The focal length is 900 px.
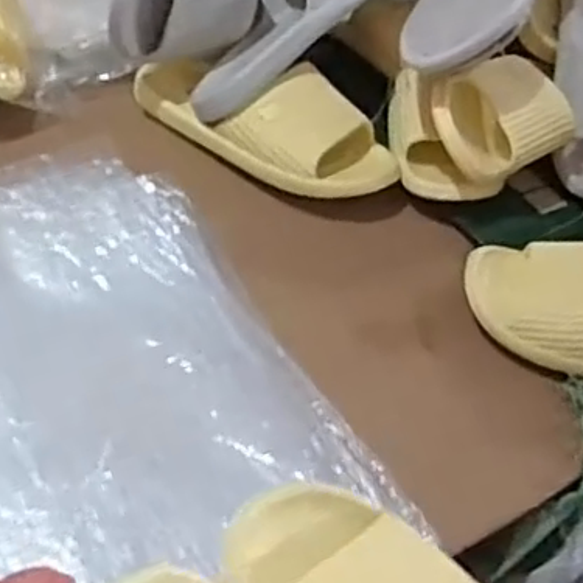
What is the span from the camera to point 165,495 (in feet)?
1.82

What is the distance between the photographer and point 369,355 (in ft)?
2.32

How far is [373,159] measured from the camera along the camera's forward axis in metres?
0.82

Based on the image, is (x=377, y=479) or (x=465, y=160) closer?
(x=377, y=479)

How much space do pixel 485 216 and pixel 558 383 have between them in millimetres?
198

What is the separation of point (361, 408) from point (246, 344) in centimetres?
12.3

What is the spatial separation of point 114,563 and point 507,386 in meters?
0.33

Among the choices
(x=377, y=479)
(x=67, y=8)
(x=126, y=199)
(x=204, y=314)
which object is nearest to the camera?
(x=377, y=479)

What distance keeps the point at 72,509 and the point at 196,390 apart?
0.11 metres

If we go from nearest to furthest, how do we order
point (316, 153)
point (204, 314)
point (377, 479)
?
point (377, 479), point (204, 314), point (316, 153)

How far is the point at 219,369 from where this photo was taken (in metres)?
0.61

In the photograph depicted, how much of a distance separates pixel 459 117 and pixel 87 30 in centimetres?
37.1

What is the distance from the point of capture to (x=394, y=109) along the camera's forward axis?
0.87 metres

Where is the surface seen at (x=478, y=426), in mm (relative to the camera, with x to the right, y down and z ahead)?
(145, 105, 692)

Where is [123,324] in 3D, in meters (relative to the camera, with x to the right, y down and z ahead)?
(-0.114, 0.022, 0.631)

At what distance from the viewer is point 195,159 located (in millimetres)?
804

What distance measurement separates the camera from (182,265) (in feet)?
2.24

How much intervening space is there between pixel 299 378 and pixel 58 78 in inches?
16.86

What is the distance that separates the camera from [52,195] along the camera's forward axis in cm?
71.0

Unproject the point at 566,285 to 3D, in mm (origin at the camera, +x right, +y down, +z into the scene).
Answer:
(220, -5, 703)

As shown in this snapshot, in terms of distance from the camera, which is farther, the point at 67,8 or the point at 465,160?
the point at 67,8

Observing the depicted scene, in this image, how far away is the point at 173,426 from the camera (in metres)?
0.58
